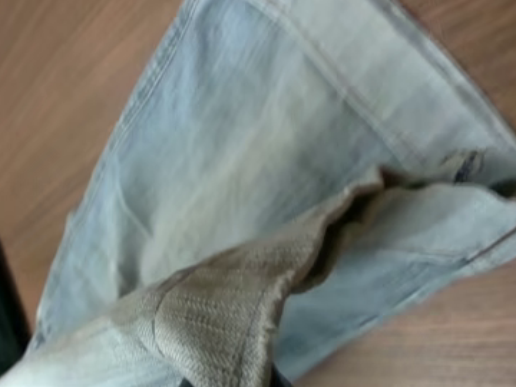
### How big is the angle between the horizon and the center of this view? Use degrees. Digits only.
49

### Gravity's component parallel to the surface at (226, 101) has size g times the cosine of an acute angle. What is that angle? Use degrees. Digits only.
90

